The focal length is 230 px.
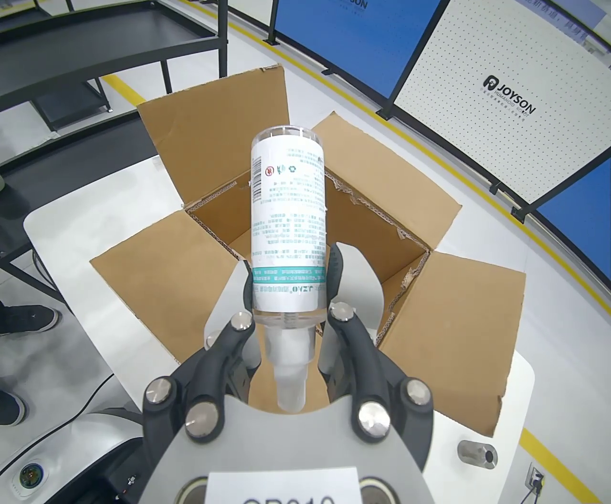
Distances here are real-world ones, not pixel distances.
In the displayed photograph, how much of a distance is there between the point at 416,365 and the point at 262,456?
0.26 meters

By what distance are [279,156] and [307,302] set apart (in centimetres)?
7.1

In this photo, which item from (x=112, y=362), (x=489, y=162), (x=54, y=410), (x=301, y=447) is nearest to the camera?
(x=301, y=447)

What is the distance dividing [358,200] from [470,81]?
203.2cm

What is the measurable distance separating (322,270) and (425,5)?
2356mm

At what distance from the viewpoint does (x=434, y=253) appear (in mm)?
363

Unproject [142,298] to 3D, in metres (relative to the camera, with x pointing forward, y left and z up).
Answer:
(0.234, 0.162, -0.051)

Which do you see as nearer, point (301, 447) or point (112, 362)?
point (301, 447)

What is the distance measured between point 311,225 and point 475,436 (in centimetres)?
55.7

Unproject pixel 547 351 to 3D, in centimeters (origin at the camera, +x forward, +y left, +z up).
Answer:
(133.8, -155.9, -64.6)

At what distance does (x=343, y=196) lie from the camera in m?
0.41

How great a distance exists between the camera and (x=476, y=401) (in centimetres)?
20.8

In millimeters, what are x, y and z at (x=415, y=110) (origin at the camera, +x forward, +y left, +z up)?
(1942, -996, 1202)

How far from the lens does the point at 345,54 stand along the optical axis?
77.74 inches

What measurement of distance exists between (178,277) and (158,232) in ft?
0.22

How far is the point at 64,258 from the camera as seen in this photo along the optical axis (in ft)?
1.23

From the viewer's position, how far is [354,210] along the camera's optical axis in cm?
41.3

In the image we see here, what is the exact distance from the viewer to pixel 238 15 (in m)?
2.30

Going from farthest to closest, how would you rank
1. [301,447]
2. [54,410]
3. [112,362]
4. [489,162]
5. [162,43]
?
1. [489,162]
2. [54,410]
3. [162,43]
4. [112,362]
5. [301,447]

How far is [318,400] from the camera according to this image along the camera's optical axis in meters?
0.23

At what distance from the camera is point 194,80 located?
163.9 centimetres

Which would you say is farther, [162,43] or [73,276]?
[162,43]
